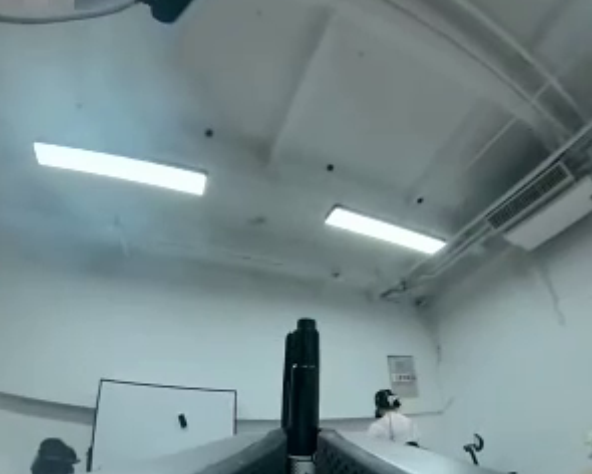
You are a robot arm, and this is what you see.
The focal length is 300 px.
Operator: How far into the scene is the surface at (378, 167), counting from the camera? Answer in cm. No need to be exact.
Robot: 287
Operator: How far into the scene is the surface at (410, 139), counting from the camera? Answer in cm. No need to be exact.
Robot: 264
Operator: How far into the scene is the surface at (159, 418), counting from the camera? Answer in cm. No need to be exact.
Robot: 220
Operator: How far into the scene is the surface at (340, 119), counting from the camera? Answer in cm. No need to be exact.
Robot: 250
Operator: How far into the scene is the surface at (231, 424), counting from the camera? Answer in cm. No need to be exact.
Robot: 240
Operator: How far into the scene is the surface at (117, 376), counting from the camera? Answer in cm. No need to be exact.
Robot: 244
